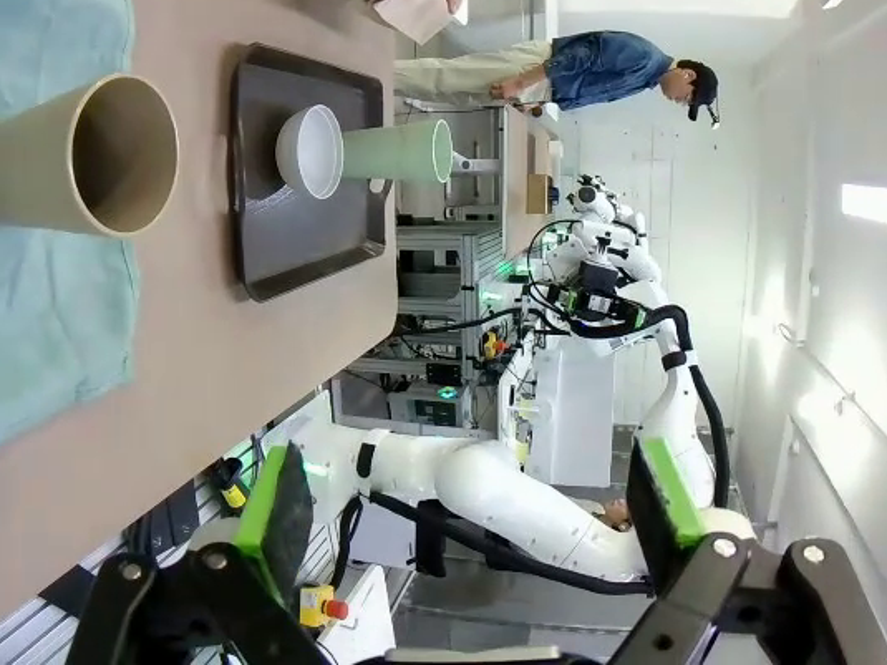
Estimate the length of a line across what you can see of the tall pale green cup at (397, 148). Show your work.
Physical span ≈ 7.5 cm
Edge pixels: (396, 179), (398, 125)
Span in the image = √((398 − 396)² + (179 − 125)²) = 54 px
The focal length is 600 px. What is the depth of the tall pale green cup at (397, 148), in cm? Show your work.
Distance from the camera = focal length × physical span ÷ span in the image = 600 × 7.5 ÷ 54 = 83.3 cm
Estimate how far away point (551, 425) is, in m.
2.57
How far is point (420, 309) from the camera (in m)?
2.47
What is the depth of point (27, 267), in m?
0.34
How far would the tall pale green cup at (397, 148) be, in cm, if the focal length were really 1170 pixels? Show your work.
Distance from the camera = focal length × physical span ÷ span in the image = 1170 × 7.5 ÷ 54 = 162.5 cm
